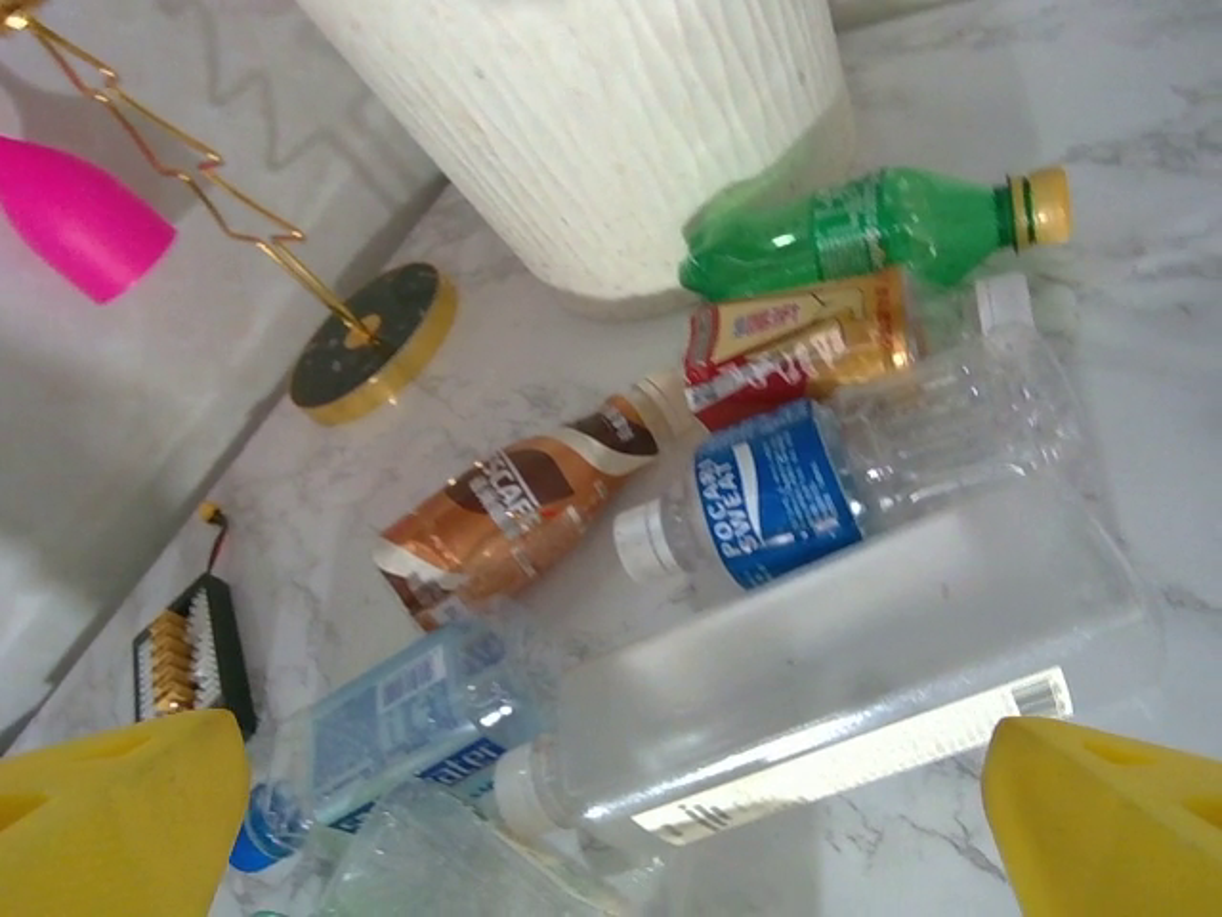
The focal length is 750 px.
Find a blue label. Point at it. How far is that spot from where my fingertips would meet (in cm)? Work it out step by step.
Where the fingertips would meet: pixel (615, 755), depth ≈ 9.3 cm
Blue label: pixel (774, 505), depth ≈ 24.9 cm
Ahead = object depth - fingertip depth = 24.9 - 9.3 = 15.6 cm
Right of the fingertips ≈ 5.4 cm
Down from the fingertips ≈ -2.3 cm
Distance = sqrt(ahead^2 + right^2 + down^2) = sqrt(15.6^2 + 5.4^2 + (-2.3)^2) = 16.7 cm
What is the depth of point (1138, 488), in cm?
24.9
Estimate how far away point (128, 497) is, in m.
0.636
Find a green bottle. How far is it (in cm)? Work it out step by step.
Pixel: (930, 224)
Edges: (687, 242), (1072, 216)
Span in the image = sqrt((1072 - 687)^2 + (242 - 216)^2) = 386 px
True span ≈ 16.1 cm
Depth = focal length * true span / span in the image = 750 * 16.1 / 386 = 31.3 cm
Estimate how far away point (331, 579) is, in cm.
45.1
